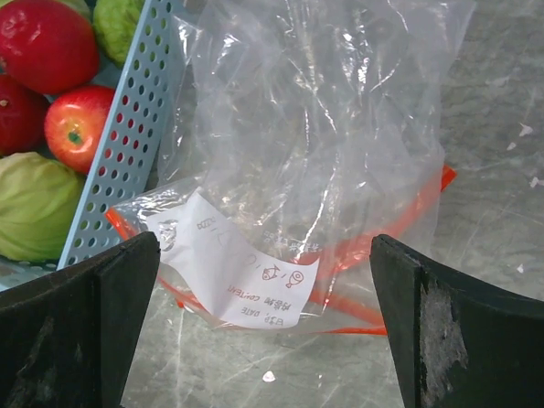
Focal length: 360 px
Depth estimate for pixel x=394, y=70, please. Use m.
That's 0.302 meters.
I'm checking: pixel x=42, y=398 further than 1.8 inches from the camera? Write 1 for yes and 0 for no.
1
